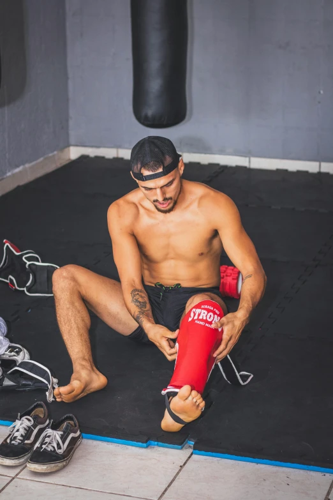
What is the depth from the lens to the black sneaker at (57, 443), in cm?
267.4
